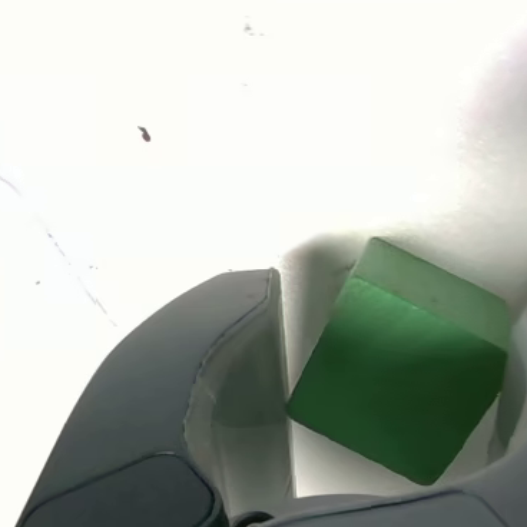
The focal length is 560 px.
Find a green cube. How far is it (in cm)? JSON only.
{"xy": [400, 363], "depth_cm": 11.8}
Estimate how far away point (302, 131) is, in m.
0.147
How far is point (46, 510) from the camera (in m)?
0.071
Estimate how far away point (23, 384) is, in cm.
20.7
